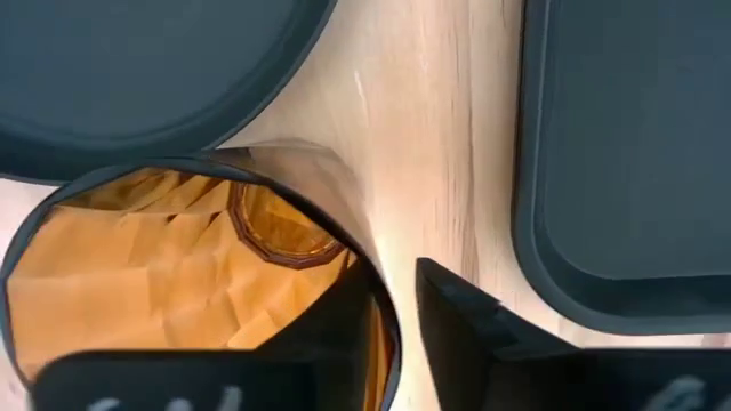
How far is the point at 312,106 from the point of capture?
17.5 centimetres

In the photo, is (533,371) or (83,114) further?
(83,114)

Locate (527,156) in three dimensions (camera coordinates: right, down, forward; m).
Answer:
(0.075, -0.023, 0.170)

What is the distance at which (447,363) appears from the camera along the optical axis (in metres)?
0.079

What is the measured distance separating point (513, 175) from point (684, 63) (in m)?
0.085

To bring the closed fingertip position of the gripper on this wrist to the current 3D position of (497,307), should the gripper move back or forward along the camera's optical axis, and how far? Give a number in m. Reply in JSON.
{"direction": "back", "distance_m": 0.036}

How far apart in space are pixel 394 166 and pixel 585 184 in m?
0.093

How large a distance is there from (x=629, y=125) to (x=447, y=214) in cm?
9.3

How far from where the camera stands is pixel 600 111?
169 mm

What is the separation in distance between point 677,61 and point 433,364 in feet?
0.571

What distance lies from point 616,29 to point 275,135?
0.158 metres

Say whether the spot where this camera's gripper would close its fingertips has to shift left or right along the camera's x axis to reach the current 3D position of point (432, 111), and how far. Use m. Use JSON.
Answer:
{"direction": "right", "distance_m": 0.022}

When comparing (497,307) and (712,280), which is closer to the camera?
(497,307)

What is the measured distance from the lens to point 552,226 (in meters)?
0.187

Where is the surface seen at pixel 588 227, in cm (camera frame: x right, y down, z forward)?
(11.4, 1.0, 18.6)

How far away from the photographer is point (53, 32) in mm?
165

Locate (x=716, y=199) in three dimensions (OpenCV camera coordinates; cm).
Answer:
(17.4, -0.4, 18.1)

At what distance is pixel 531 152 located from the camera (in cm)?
16.9

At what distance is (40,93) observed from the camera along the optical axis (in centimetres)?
17.4

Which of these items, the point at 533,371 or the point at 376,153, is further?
the point at 376,153

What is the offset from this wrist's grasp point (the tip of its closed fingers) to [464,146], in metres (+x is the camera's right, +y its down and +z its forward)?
(0.039, -0.048, 0.071)

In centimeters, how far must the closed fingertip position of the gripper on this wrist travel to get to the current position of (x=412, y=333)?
12.2

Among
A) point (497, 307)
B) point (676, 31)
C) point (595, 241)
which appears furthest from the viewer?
point (595, 241)

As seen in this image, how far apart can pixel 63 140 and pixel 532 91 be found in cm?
22.2

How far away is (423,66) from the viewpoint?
6.62 inches

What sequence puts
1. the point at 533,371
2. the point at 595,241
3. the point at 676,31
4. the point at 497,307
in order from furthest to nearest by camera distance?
the point at 595,241
the point at 676,31
the point at 497,307
the point at 533,371

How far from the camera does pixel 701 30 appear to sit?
15.7cm
